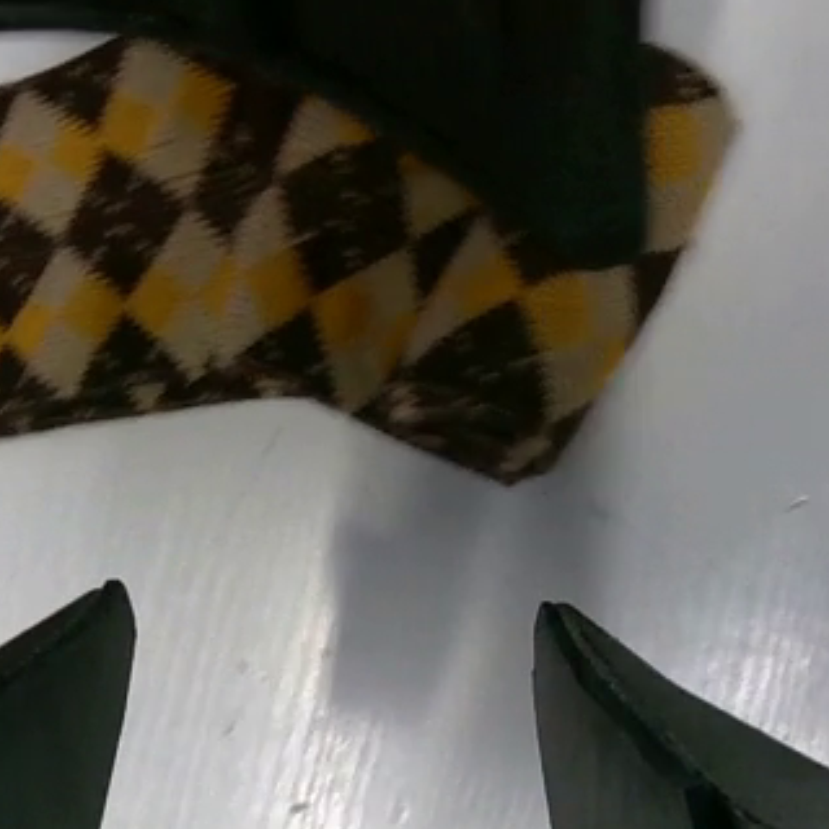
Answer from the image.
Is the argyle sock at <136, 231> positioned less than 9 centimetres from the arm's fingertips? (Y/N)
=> N
